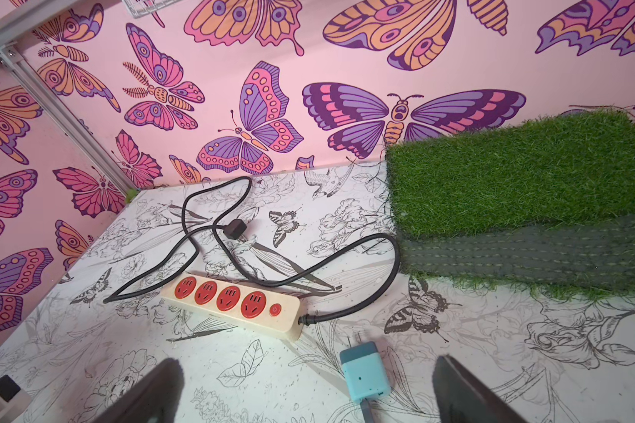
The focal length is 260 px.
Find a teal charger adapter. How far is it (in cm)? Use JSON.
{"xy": [364, 375], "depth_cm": 26.3}
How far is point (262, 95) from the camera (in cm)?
53.2
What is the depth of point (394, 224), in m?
0.395
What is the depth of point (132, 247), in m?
0.587
